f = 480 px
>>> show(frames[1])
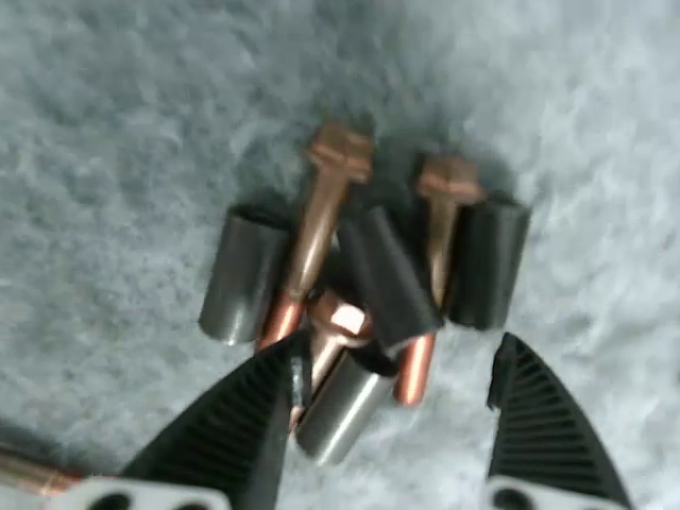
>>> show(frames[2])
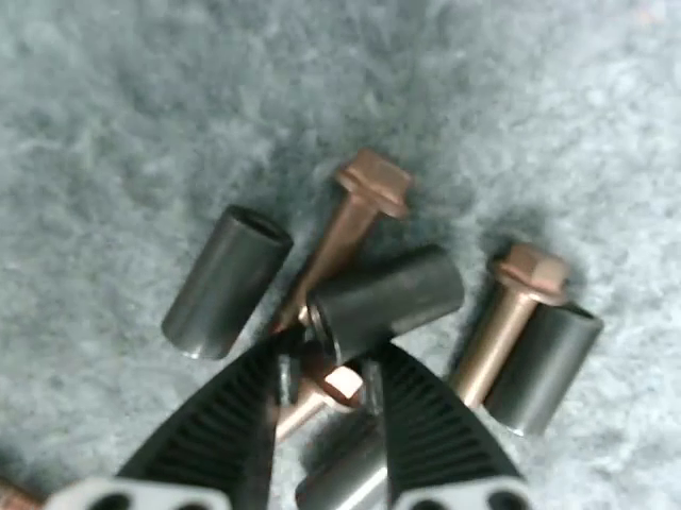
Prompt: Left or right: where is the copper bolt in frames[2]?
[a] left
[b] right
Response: b

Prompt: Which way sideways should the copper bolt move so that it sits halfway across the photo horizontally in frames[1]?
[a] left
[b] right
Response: a

